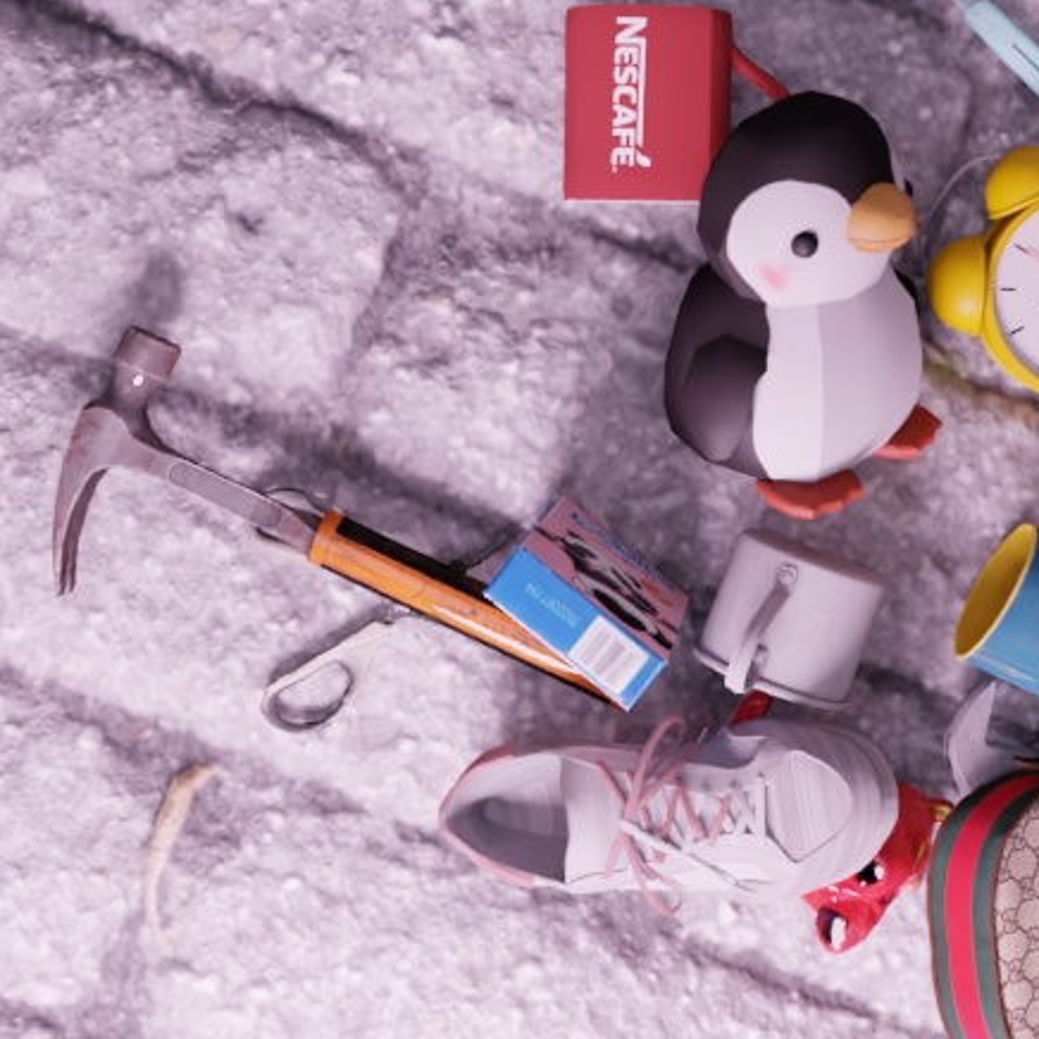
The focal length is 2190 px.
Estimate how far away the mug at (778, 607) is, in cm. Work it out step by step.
Opposite edges: (791, 539), (731, 692)
True size across the line of sight ~ 8.2 cm
Size in the image = sqrt((791 - 731)**2 + (692 - 539)**2) = 164 px
Distance from the camera = focal length * true size / size in the image = 2190 * 8.2 / 164 = 109.5 cm
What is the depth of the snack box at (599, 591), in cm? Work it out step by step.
Opposite edges: (519, 541), (668, 664)
True size across the line of sight ~ 9.4 cm
Size in the image = sqrt((668 - 519)**2 + (664 - 541)**2) = 193 px
Distance from the camera = focal length * true size / size in the image = 2190 * 9.4 / 193 = 106.7 cm
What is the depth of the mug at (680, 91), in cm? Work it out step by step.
Opposite edges: (563, 91), (789, 93)
True size across the line of sight ~ 11.4 cm
Size in the image = sqrt((789 - 563)**2 + (93 - 91)**2) = 226 px
Distance from the camera = focal length * true size / size in the image = 2190 * 11.4 / 226 = 110.5 cm
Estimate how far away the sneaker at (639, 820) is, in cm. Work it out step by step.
Opposite edges: (438, 808), (897, 808)
True size across the line of sight ~ 22.3 cm
Size in the image = 897 - 438 = 459 px
Distance from the camera = focal length * true size / size in the image = 2190 * 22.3 / 459 = 106.4 cm
